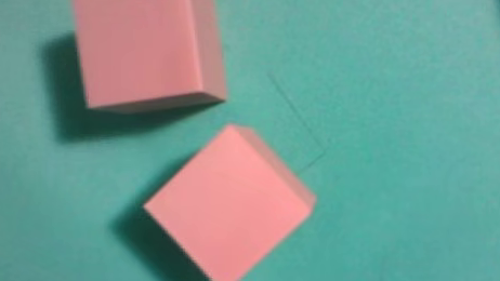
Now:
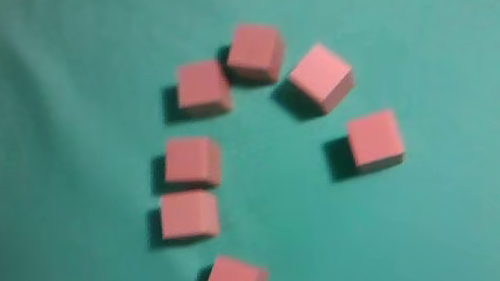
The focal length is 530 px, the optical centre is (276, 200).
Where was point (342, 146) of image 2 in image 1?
out of view
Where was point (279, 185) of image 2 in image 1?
[399, 40]
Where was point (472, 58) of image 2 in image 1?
out of view
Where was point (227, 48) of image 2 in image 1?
out of view
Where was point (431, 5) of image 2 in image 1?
out of view
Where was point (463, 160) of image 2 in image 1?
out of view
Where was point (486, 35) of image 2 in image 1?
out of view
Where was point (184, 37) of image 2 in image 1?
out of view
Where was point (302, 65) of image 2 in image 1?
out of view
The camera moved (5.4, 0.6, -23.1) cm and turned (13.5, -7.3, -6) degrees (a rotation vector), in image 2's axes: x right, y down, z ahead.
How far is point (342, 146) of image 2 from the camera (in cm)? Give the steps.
In image 1: out of view, so can't triangulate
Depth ~ 37.5 cm
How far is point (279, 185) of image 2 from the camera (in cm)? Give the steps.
In image 1: (399, 40)
Lens distortion: small
With the camera's turn undone = (399, 40) rotated by (-13.5, 7.3, 6) degrees = (476, 183)
Shift in x = 476 - 279 = 197 px
Pixels from centre = 476 - 276 = 200 px
Depth = (focal length * move right - pixels from centre * move ahead) / shift = (530 * 5.4 - 200 * (-23.1)) / 197 = (2862 - (-4620)) / 197 = 7482 / 197 = 38.0 cm
